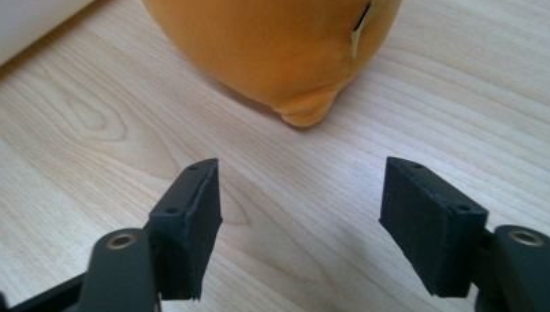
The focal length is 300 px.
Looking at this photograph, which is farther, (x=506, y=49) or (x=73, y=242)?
(x=506, y=49)

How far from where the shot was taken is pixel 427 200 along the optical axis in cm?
7.3

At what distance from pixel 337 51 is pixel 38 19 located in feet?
0.554

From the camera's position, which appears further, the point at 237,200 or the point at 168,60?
the point at 168,60

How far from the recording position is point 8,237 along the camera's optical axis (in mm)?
129

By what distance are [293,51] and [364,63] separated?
0.039 m

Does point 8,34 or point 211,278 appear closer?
point 211,278

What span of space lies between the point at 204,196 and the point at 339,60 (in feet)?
0.232

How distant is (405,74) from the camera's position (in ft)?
0.529

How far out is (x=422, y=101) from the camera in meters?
0.153

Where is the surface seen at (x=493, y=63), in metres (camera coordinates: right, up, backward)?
(0.121, 0.051, -0.163)

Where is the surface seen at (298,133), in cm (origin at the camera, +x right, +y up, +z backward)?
(1.2, 1.1, -14.7)

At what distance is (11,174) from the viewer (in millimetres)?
142

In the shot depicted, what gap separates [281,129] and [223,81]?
0.120ft

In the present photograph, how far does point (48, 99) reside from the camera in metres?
0.162

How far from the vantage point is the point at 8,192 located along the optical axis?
13.8 cm

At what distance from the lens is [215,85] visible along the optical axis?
16.2cm

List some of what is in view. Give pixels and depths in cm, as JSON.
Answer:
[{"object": "plush", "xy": [274, 40], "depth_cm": 10.0}]
